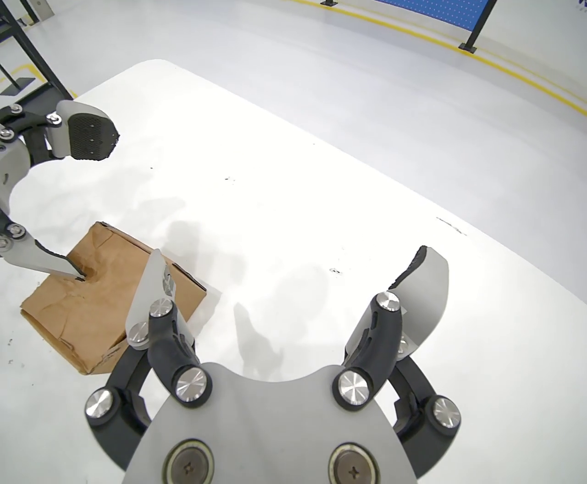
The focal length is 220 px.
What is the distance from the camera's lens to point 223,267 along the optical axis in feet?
0.779

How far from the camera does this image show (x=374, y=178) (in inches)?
10.75

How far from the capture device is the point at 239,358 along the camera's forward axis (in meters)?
0.200

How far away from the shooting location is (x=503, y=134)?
116.5 cm

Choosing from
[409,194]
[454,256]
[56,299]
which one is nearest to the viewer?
[56,299]

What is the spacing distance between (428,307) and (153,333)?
94 millimetres

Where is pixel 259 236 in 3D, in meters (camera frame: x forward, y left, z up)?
(0.250, 0.021, 0.000)

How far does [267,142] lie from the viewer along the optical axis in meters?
0.311

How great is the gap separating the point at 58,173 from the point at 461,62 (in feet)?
8.009

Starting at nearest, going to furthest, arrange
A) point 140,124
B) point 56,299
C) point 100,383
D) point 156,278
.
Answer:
point 156,278, point 56,299, point 100,383, point 140,124

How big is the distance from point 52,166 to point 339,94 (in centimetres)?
150.1

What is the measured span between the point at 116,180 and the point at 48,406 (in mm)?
259

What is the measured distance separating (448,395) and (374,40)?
92.57 inches

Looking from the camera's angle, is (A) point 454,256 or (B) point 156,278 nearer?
(B) point 156,278

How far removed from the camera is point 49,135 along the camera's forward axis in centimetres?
16.2

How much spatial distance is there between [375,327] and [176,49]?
94.23 inches

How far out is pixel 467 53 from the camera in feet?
5.023

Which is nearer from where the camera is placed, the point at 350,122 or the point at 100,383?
the point at 100,383

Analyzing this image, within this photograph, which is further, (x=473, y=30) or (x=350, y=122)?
(x=473, y=30)

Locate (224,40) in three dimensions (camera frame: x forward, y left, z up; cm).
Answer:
(171.2, 41.1, 161.6)

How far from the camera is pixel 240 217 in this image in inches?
10.29

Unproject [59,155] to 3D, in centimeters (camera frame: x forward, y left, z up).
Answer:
(18.3, 18.6, 7.2)

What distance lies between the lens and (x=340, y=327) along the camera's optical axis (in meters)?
0.205
